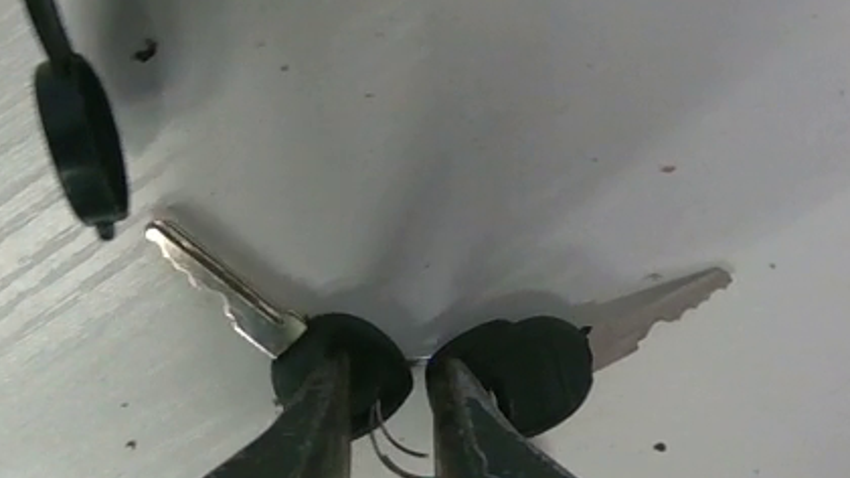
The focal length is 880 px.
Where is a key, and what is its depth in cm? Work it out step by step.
Location: (270, 325)
Opposite edges: (145, 233), (292, 341)
Span in the image = √((292 - 145)² + (341 - 233)²) = 182 px
Physical span ≈ 3.1 cm
Depth = focal length · physical span / span in the image = 880 · 3.1 / 182 = 15.0 cm
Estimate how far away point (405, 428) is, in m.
0.165
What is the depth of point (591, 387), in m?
0.165
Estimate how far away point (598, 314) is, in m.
0.162
